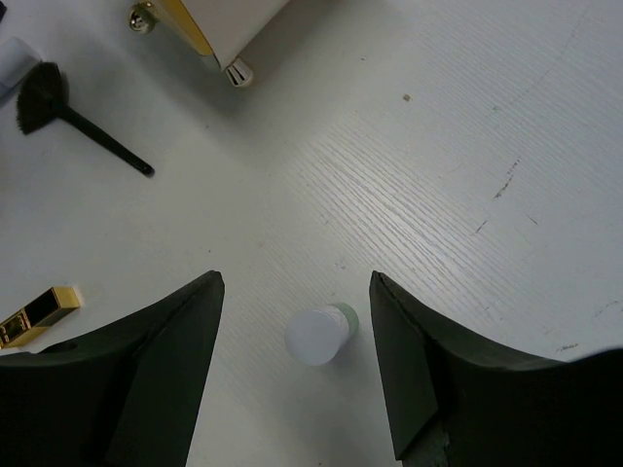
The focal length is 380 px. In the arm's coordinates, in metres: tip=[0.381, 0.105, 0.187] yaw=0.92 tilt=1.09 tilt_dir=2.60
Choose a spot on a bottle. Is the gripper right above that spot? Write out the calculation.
Bottle: pixel (321, 334)
Where the gripper would land: (344, 298)
Offset right in the image: about 0.000 m
Offset up in the image: about -0.024 m
Image right, in the arm's axes = (cos(yaw), sin(yaw)) = (cos(0.92), sin(0.92)) = (0.606, 0.796)
Image up, in the arm's axes = (-sin(yaw), cos(yaw)) = (-0.796, 0.606)
Move = offset right * image right + offset up * image up = 0.000 * (0.606, 0.796) + (-0.024) * (-0.796, 0.606) = (0.019, -0.015) m
Target = tip + move = (0.381, 0.105) + (0.019, -0.015) = (0.400, 0.090) m
Length of the move = sqrt(0.019^2 + (-0.015)^2) = 0.024 m
Lined up (within 0.02 m)? 0.024 >= 0.02, so no
